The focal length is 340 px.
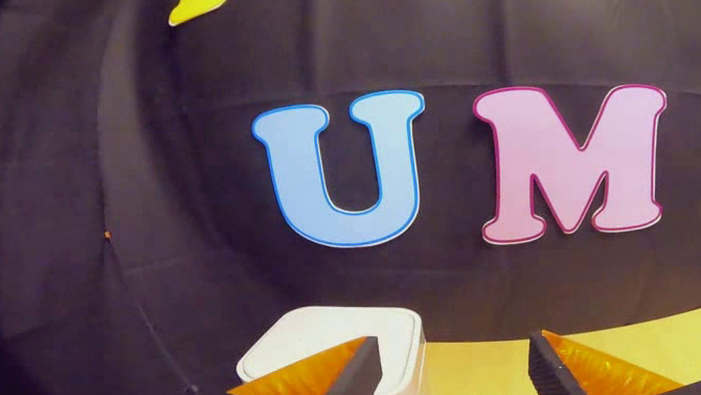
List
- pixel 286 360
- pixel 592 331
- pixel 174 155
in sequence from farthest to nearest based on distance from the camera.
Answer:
pixel 174 155 > pixel 592 331 > pixel 286 360

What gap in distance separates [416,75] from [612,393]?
555 mm

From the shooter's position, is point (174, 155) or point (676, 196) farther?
point (174, 155)

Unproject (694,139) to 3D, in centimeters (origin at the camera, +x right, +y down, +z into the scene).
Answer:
(62.1, -12.0, 36.4)

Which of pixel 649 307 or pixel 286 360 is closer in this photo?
pixel 286 360

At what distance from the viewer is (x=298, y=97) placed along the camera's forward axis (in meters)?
0.596

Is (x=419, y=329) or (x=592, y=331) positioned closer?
(x=419, y=329)

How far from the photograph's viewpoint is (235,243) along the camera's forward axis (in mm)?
773

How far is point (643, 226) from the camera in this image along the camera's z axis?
1.473 feet

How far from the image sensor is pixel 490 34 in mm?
464

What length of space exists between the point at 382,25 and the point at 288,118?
0.256 m

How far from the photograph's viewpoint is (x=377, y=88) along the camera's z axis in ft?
1.808

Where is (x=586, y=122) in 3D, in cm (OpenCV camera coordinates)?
(38.3, -14.4, 44.0)

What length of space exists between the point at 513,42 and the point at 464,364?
73.2cm

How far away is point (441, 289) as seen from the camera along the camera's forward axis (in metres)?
0.643

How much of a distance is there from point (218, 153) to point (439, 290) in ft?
1.879

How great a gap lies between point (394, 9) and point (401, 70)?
13.4 cm

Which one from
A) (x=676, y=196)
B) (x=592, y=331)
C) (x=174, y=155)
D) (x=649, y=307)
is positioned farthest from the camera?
(x=174, y=155)

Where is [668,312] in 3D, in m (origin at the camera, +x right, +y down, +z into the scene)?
(0.694, 0.333, 0.468)

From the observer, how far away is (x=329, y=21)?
0.547 metres

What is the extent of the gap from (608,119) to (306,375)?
1.935 feet

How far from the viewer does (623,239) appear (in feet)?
1.555

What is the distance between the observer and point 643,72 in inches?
14.89
